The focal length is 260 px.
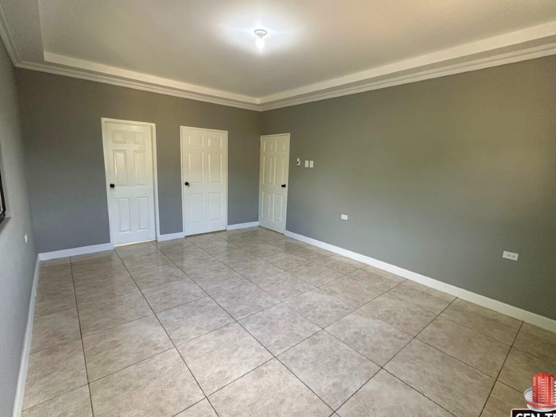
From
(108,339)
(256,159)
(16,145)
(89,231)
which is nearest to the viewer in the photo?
(108,339)

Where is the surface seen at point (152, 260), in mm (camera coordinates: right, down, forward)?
(-1878, 773, 3826)

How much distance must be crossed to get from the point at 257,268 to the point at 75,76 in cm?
370

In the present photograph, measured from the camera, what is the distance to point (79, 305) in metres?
2.60

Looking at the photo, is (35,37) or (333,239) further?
(333,239)

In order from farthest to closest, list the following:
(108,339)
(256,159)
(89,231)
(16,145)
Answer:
(256,159) → (89,231) → (16,145) → (108,339)

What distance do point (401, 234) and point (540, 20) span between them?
2436mm

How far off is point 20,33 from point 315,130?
3.78 m

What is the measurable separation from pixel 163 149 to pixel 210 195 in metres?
1.25

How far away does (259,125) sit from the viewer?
568 centimetres

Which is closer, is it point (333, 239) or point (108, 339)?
point (108, 339)

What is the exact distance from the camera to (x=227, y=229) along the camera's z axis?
5.60m

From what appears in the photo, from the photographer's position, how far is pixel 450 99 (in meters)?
3.01

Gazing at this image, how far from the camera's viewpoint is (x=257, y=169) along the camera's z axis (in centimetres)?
581

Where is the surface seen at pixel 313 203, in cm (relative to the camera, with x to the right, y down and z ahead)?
(65, -10, 475)

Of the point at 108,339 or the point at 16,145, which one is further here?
the point at 16,145

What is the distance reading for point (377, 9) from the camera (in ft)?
6.92

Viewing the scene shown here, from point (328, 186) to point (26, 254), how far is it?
4015mm

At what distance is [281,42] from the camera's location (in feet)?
8.93

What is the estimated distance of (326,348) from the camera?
2167 millimetres

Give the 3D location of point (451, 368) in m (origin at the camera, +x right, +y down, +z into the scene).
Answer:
(1.34, 1.24, 2.00)

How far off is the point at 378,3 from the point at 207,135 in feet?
12.0

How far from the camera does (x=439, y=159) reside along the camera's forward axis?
3143 mm
